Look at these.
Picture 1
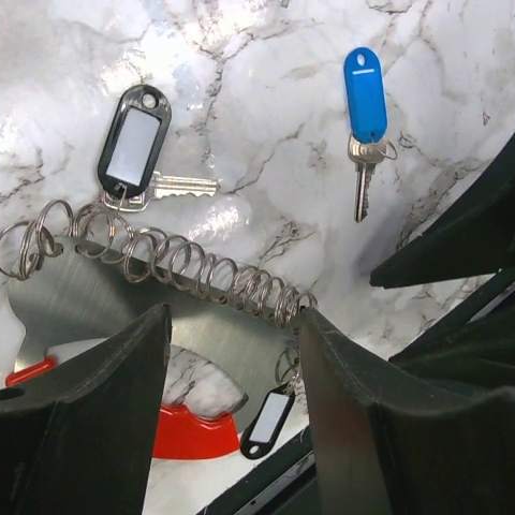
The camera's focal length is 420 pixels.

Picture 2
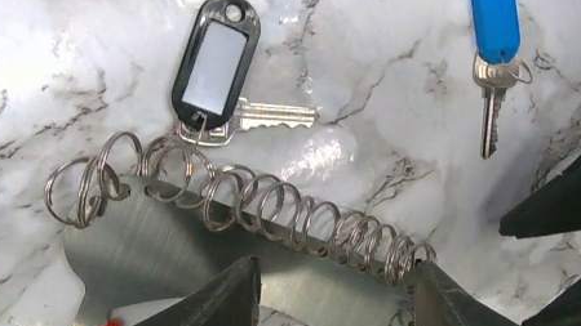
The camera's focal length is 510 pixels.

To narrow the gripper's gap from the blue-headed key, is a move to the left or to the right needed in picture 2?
Right
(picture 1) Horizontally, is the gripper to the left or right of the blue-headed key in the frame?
Left
